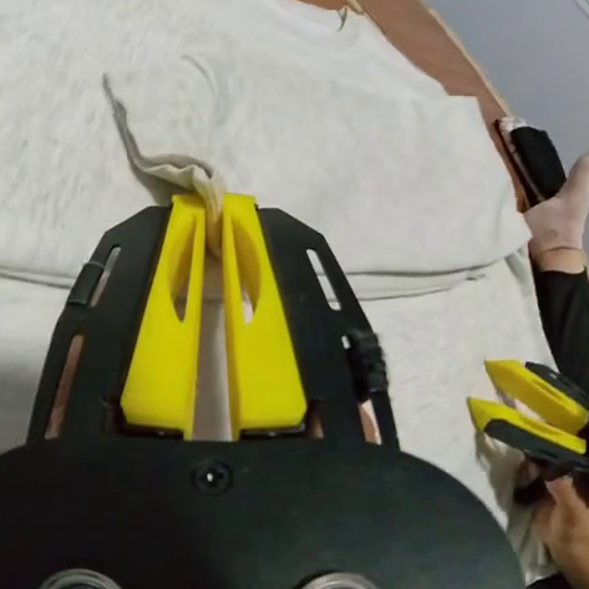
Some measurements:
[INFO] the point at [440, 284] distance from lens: 35.9 centimeters.
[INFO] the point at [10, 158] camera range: 12.4 centimeters.
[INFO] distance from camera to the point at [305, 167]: 27.4 centimeters.
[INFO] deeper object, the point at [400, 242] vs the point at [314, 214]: The point at [400, 242].
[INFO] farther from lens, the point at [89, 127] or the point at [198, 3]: The point at [198, 3].
